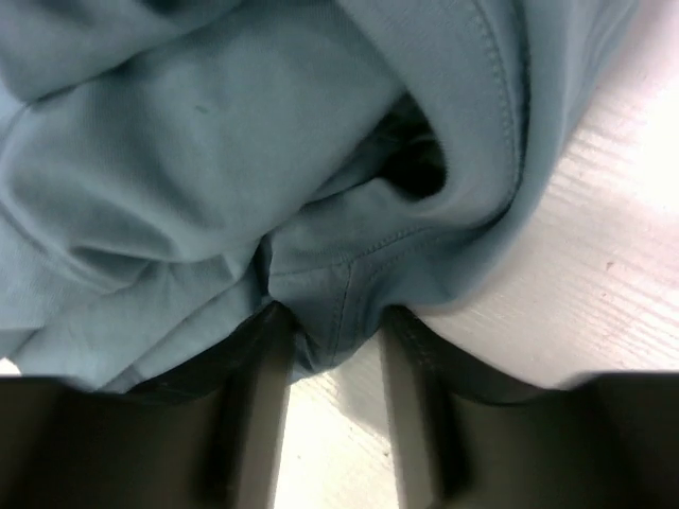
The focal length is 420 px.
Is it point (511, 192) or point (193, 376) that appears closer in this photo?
point (193, 376)

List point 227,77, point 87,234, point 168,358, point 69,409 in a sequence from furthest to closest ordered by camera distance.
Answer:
point 168,358 → point 87,234 → point 227,77 → point 69,409

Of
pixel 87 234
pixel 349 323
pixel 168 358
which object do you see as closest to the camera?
pixel 87 234

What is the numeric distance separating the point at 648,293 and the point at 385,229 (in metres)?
0.083

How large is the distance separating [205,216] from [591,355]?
126 mm

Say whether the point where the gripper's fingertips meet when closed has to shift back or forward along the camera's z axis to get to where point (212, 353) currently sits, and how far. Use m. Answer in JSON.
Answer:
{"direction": "back", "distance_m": 0.056}

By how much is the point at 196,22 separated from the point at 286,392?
0.344ft

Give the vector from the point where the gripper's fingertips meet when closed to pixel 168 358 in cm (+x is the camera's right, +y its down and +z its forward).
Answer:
(-7.1, 2.4, 2.8)

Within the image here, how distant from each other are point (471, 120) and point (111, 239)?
0.102 metres

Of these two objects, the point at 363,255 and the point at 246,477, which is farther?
the point at 363,255

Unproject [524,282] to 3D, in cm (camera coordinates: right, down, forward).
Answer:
(6.3, 1.0, 14.0)

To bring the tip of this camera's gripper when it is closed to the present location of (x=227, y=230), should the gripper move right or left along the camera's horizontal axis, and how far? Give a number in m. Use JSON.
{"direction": "left", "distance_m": 0.030}

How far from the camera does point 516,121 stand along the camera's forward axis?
3.39 inches

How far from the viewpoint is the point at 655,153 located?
5.01 inches

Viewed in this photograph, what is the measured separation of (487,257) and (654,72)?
0.080 meters

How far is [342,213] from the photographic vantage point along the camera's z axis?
0.127 m

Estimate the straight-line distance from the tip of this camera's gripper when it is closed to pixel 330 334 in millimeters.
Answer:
12

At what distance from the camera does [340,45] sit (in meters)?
0.087

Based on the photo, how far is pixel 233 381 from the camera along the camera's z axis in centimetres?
7.7

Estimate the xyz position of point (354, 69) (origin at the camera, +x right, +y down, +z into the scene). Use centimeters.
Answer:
(0.4, -3.9, 8.9)

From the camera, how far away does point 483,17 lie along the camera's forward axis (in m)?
0.074

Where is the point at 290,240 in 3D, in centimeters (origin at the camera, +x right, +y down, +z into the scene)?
(-1.5, -0.4, 13.4)

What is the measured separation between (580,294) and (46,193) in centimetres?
16.1

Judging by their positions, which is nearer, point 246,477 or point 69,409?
point 69,409

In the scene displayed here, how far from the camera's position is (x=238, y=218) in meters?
0.114

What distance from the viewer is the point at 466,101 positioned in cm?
8.1

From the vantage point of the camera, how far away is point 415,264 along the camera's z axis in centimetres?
13.0
